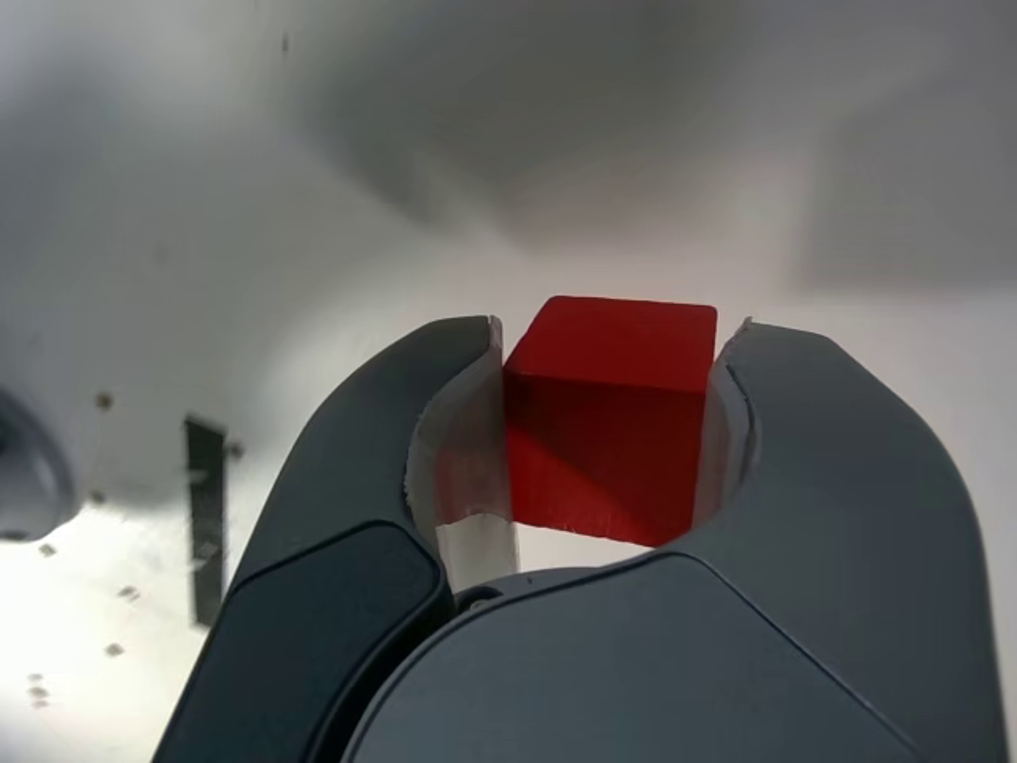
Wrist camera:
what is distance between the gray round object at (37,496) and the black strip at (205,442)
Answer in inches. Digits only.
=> 4.1
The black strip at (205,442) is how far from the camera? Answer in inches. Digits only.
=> 10.6
